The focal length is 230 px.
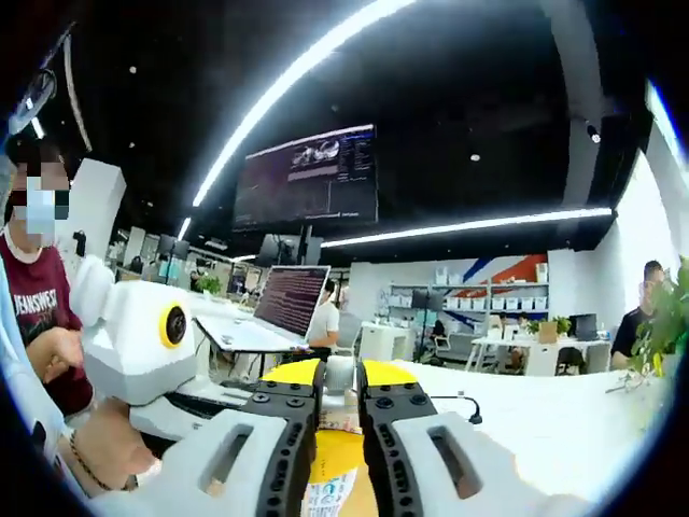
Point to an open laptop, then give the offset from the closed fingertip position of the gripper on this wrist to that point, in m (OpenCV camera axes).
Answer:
(285,307), offset (-0.193, 0.104, 0.584)

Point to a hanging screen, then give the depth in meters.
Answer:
[307, 172], 0.735 meters

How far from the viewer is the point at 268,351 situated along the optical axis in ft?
1.668

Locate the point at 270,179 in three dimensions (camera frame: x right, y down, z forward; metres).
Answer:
(-0.271, -0.301, 0.800)

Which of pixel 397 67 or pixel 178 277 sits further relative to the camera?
pixel 178 277

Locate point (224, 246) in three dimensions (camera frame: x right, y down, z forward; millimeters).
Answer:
(-2987, -310, 5245)

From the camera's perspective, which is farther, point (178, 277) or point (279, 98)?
point (178, 277)

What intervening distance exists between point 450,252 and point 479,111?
3871 millimetres

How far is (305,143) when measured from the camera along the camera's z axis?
75.8cm

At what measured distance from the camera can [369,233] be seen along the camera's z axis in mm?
4700

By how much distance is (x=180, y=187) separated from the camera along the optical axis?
11.184ft

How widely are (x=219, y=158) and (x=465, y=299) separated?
17.544ft

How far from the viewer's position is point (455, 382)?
27.06 inches

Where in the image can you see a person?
(38, 312)

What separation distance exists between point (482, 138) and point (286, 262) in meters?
2.547

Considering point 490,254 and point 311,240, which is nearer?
point 311,240

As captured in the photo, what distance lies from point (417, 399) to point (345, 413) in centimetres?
4.6

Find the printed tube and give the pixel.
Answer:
(327,491)

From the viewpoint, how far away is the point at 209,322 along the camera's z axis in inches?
23.45

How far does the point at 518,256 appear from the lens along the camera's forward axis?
3.985 metres

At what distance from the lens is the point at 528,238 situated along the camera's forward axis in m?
3.727
